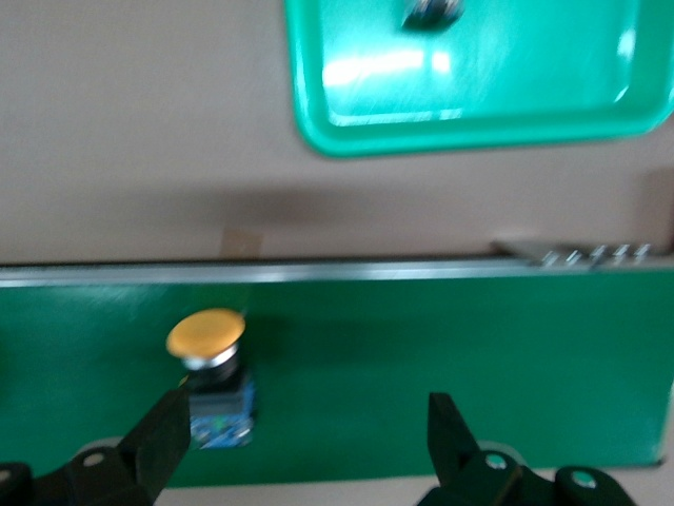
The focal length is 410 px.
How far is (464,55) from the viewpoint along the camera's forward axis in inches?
10.78

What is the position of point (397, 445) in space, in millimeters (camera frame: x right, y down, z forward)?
(39, 127, 270)

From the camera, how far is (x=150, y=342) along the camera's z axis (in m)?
0.24

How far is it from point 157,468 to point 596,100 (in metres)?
0.34

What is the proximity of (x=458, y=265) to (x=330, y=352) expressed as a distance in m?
0.10

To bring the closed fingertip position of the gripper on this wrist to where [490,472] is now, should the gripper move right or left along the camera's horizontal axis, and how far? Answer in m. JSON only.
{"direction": "right", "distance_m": 0.048}

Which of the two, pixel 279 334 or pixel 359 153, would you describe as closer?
pixel 279 334

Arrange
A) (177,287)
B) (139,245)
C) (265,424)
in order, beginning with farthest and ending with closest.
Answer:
(139,245) > (265,424) > (177,287)

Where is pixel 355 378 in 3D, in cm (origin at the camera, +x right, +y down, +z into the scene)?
(1.0, 7.8, 25.6)

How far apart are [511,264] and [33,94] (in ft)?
1.08

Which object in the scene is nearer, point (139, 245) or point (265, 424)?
point (265, 424)

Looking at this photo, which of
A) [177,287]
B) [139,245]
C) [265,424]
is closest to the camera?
[177,287]

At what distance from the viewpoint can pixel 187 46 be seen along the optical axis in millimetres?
264

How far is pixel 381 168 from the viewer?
0.955 ft

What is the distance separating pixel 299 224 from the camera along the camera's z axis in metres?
0.30

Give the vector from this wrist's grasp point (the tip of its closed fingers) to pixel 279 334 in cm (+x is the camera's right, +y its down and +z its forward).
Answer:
(-2.5, -1.2, 8.2)

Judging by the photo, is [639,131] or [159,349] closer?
[159,349]

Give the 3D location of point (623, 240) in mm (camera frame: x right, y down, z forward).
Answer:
(221, -11, 314)

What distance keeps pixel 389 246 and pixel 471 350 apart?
0.10 m

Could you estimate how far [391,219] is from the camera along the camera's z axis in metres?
0.30

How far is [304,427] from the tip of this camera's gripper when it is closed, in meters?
0.11

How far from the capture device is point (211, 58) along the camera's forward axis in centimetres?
26.7

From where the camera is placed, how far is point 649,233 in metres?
0.31

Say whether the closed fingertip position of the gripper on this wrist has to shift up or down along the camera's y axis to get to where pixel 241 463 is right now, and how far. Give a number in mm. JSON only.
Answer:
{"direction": "down", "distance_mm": 78}

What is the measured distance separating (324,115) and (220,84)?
73 millimetres

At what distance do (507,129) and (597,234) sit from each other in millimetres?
118

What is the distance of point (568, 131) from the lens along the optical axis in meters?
0.27
